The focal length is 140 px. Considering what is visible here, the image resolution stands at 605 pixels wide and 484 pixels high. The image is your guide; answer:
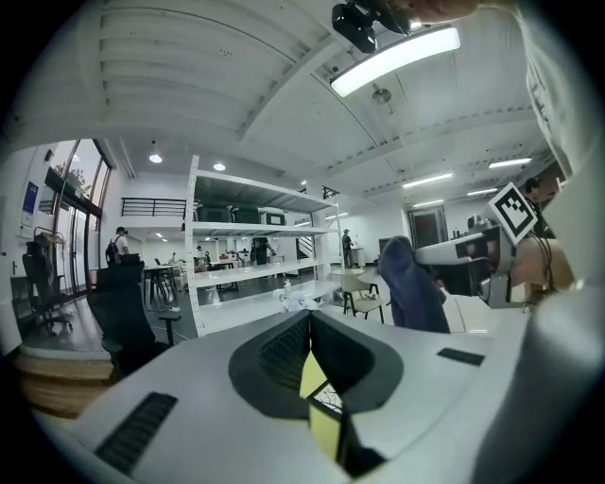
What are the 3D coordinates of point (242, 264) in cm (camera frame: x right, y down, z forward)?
(-278.5, 102.5, 600.0)

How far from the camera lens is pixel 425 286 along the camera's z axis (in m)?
0.16

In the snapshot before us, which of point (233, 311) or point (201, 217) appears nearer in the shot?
point (201, 217)

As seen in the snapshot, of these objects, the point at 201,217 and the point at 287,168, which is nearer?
the point at 201,217

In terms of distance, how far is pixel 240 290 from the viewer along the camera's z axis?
3.31 m

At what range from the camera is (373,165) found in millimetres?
2817

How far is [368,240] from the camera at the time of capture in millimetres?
5324

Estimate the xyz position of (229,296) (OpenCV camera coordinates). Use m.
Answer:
(-1.687, 1.229, 2.842)

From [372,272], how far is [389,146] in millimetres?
3886

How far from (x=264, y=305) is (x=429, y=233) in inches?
350.12

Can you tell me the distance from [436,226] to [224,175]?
30.573ft

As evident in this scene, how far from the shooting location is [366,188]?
4.12 meters

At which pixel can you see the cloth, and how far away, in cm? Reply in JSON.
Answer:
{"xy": [413, 286], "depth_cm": 17.0}

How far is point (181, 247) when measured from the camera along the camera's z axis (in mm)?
5462

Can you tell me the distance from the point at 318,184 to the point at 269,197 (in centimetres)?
147.1

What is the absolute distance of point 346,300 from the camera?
65.24 inches

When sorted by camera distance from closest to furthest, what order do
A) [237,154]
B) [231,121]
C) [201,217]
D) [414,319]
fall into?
1. [414,319]
2. [201,217]
3. [231,121]
4. [237,154]

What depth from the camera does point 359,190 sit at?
4196 mm
